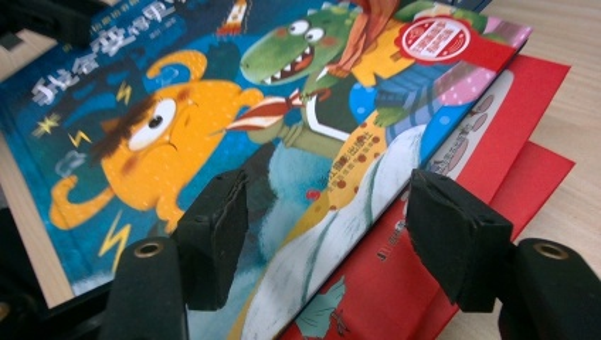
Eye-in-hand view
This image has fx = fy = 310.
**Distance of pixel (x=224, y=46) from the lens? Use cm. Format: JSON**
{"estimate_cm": 18.8}

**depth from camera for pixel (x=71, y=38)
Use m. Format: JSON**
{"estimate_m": 0.216}

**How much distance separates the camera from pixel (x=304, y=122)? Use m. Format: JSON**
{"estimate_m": 0.132}

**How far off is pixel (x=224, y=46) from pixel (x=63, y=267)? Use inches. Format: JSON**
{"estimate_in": 5.6}

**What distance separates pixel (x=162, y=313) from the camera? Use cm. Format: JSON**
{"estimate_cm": 4.9}

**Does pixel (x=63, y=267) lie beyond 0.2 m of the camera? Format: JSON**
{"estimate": false}

